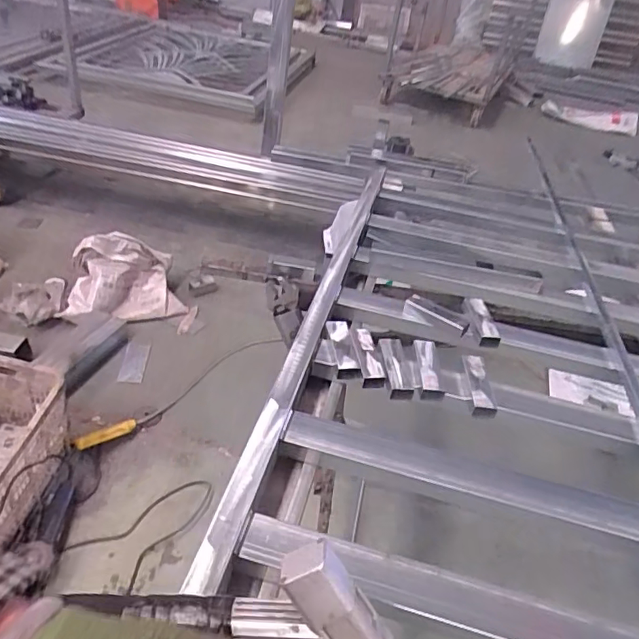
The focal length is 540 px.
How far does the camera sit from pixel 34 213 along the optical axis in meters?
2.409

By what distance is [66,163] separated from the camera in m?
2.383

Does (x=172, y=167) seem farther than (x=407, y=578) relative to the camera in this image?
Yes

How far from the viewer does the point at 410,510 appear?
156.6 cm

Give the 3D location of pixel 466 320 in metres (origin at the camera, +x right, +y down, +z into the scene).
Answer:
(0.229, 0.001, 0.852)

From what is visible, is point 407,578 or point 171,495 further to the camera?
point 171,495

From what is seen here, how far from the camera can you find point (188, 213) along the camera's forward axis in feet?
8.071

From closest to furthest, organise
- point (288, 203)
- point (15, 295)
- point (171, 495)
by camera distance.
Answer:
point (171, 495), point (15, 295), point (288, 203)

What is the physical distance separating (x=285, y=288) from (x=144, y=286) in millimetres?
1184

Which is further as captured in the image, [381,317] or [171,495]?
[171,495]

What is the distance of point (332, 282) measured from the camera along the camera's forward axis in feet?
2.859

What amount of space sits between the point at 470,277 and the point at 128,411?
121.4cm

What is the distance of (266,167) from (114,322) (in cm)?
97.4

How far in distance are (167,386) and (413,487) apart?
858mm

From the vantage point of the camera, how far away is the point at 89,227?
2383 mm

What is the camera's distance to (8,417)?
150.3 centimetres

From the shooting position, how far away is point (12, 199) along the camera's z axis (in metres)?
2.397

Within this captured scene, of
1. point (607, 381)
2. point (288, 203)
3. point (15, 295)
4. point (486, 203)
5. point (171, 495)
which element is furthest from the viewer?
point (288, 203)

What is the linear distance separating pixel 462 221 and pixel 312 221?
1.298 meters

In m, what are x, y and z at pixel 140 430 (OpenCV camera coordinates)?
(-0.535, 0.332, 1.606)

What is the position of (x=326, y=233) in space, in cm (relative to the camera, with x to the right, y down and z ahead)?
(2.4, -28.7, 180.9)

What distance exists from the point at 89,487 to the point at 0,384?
365 mm

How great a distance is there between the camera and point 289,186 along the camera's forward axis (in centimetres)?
229.7
